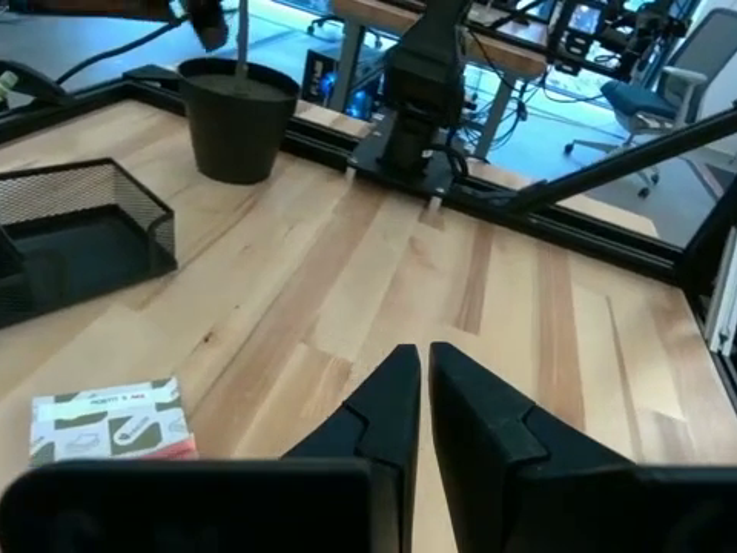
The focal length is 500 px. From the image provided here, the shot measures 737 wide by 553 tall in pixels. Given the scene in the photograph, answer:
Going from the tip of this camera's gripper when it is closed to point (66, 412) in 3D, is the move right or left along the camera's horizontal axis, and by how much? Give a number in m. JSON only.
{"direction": "left", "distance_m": 0.179}

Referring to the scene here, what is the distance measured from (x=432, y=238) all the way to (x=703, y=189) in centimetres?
397.8

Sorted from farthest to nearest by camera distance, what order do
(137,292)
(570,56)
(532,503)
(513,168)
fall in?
1. (513,168)
2. (570,56)
3. (137,292)
4. (532,503)

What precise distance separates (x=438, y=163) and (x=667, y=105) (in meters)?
3.233

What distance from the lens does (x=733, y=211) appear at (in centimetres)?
51.6

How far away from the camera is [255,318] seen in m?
0.378

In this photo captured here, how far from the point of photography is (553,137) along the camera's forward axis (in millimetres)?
3486

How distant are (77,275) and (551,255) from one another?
469 millimetres

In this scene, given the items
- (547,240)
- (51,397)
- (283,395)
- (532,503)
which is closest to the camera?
(532,503)

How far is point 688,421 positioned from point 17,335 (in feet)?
1.625

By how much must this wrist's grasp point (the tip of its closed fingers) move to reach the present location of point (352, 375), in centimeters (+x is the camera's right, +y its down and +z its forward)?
(-2.4, 5.0, 24.6)

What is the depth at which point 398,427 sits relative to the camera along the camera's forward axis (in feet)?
0.221

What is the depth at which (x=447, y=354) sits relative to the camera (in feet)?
0.318

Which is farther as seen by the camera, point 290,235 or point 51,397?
point 290,235

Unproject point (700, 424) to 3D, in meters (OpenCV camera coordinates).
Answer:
(0.270, 0.121, 0.393)

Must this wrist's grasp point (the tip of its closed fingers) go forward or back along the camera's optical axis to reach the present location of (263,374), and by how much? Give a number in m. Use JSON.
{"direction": "forward", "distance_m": 0.228}

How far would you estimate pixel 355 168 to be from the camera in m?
0.584

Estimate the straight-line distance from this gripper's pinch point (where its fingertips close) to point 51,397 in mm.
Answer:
262

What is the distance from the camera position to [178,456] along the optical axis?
0.880 feet

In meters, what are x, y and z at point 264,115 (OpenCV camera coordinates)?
(-0.102, -0.159, 0.496)

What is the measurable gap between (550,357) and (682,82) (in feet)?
11.127

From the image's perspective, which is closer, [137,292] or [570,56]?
[137,292]

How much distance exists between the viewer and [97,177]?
0.416 metres

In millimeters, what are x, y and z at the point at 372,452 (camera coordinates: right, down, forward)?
(0, 22, 61)

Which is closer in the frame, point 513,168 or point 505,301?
point 505,301

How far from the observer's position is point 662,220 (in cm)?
295.5

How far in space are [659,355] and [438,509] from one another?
11.66 inches
